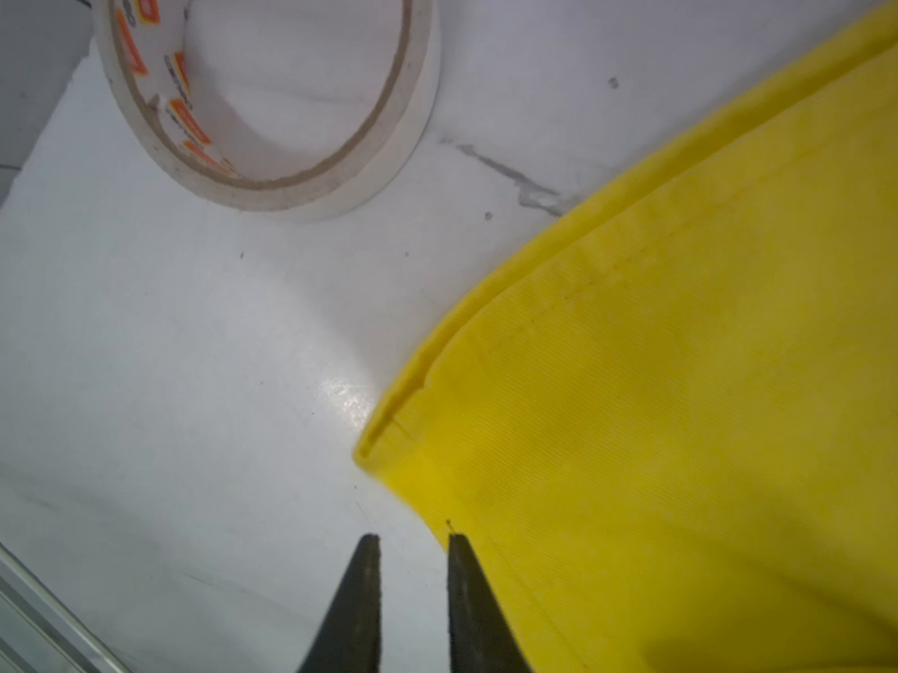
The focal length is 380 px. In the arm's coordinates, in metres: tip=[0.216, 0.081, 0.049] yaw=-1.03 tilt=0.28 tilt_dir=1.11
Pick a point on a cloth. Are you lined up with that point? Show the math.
Cloth: at (654, 414)
Spot straight below the gripper: (408, 465)
Error right in the image ≈ 0.072 m
Error up in the image ≈ 0.025 m
Image right, in the arm's axes = (cos(yaw), sin(yaw)) = (cos(-1.03), sin(-1.03)) = (0.515, -0.857)
Image up, in the arm's axes = (-sin(yaw), cos(yaw)) = (0.857, 0.515)
Move = error right × image right + error up × image up = 0.072 × (0.515, -0.857) + 0.025 × (0.857, 0.515) = (0.059, -0.049) m
Goal = tip + move = (0.216, 0.081) + (0.059, -0.049) = (0.275, 0.032) m
Distance to move = √(0.059² + (-0.049)²) = 0.077 m
Lined up (within 0.02 m)? 0.077 ≥ 0.02, so no
